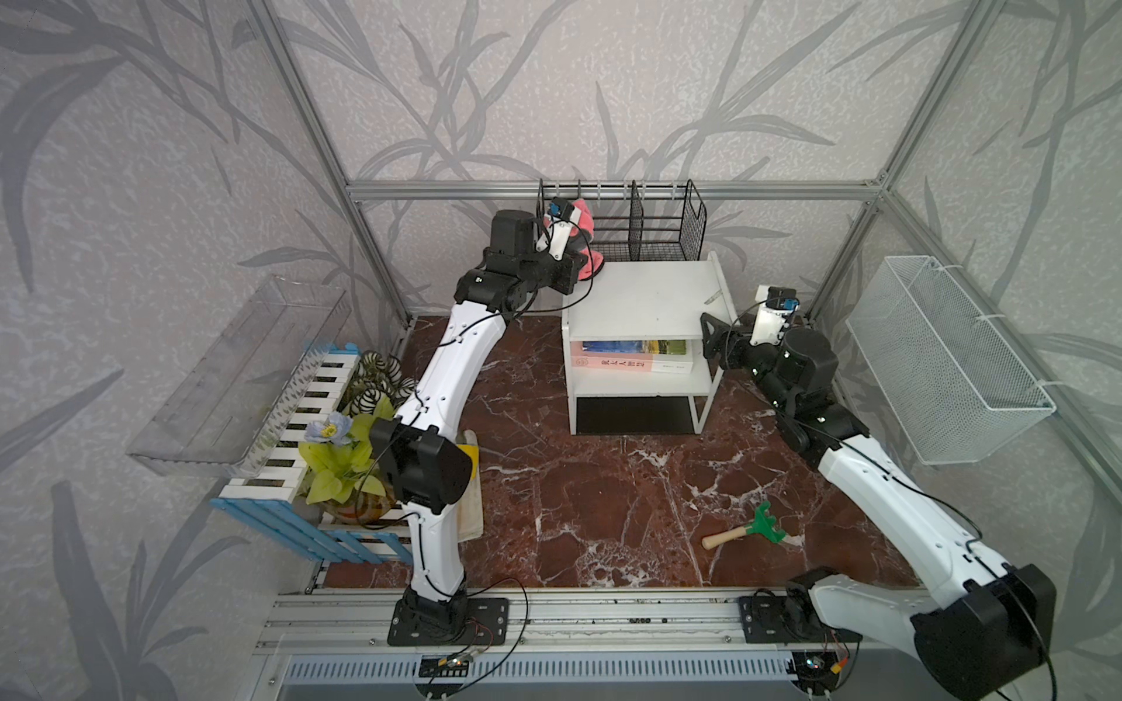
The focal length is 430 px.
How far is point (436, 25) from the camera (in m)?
0.75
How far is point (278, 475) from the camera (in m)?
0.66
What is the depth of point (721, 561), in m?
0.82
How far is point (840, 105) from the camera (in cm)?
85.5
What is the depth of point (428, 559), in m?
0.59
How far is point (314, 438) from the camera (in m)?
0.65
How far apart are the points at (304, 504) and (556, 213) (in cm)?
56.1
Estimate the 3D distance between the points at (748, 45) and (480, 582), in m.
1.10
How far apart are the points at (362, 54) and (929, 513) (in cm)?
109.9
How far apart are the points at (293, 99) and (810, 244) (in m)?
1.17
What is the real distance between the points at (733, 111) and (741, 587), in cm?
92.3
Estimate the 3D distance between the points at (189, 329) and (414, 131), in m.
0.54
